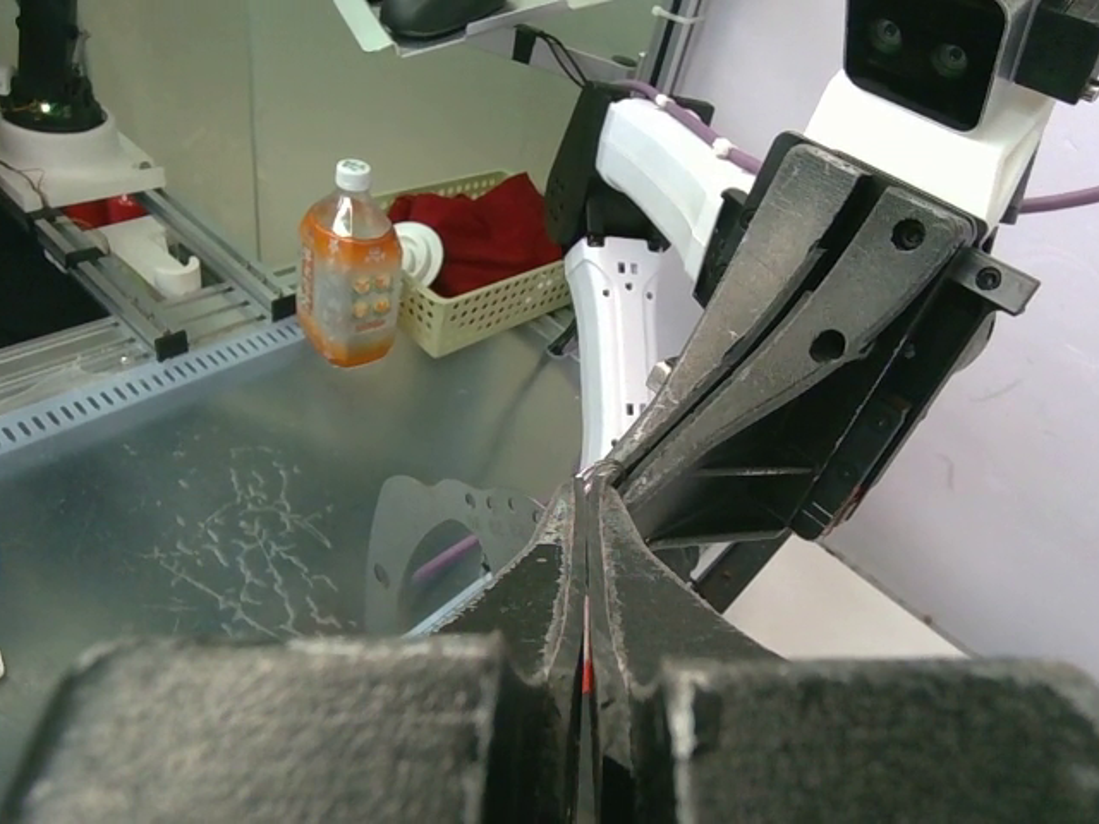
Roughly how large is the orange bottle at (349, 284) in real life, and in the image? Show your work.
True span ≈ 19.9 cm
Edges: (349, 160), (349, 366)
Apparent span = 366 − 160 = 206 px
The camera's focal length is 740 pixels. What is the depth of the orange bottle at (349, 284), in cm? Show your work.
Depth = focal length × true span ÷ apparent span = 740 × 19.9 ÷ 206 = 71.5 cm
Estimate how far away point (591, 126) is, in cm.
49.3
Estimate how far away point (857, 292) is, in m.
0.180
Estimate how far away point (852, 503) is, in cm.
22.1
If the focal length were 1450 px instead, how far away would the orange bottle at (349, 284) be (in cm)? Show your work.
Depth = focal length × true span ÷ apparent span = 1450 × 19.9 ÷ 206 = 140.1 cm
